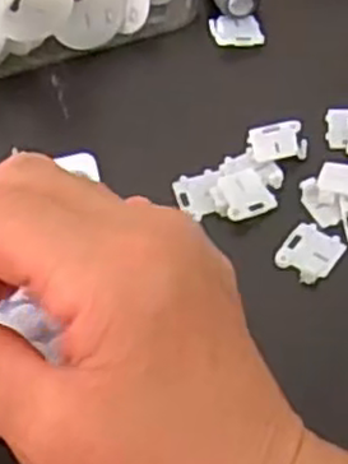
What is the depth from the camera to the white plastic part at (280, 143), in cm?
34.9
